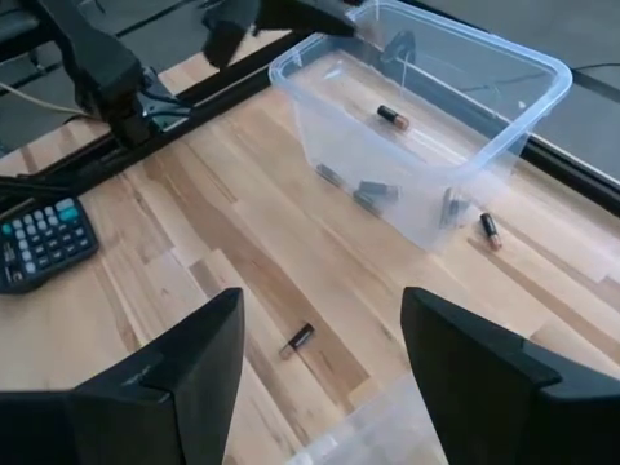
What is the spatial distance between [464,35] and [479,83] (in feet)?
0.197

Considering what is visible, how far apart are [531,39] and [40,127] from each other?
2.530 m

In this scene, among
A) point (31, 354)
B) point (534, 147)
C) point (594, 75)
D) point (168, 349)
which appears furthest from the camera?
point (594, 75)

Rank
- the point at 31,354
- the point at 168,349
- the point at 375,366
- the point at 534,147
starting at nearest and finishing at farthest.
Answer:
the point at 168,349, the point at 375,366, the point at 31,354, the point at 534,147

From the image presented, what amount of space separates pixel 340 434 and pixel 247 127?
0.446 metres

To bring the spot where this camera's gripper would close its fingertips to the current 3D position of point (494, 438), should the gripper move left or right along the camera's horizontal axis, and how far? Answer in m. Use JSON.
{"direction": "right", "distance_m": 0.025}

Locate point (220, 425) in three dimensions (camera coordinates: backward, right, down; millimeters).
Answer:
(-82, -18, 38)

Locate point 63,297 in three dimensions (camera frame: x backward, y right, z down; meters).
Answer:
(-0.498, -0.302, 0.080)

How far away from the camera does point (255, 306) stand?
46.1 centimetres

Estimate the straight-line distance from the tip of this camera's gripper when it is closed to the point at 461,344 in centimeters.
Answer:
3.9

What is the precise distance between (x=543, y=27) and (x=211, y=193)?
87.65 inches

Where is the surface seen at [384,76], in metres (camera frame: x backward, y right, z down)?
(-0.659, 0.115, -0.242)

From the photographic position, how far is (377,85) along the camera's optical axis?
0.650 meters

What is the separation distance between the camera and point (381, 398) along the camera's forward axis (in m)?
0.391

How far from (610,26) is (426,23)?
7.111ft

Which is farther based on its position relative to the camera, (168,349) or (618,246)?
(618,246)

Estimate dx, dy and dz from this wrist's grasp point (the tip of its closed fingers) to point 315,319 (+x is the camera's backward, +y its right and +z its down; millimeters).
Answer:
(-334, 0, 73)

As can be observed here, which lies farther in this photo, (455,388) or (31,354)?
(31,354)

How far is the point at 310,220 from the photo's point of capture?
1.705ft

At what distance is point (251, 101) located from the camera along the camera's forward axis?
0.671m

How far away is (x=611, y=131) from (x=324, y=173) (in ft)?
5.432

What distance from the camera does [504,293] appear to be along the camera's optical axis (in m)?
0.434

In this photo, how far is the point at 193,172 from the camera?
0.595m

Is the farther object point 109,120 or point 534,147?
point 109,120

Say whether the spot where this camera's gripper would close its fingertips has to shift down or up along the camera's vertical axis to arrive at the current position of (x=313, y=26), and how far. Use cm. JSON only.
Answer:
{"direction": "up", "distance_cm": 18.2}

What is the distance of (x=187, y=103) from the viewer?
67.1 centimetres

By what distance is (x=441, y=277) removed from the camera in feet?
1.490
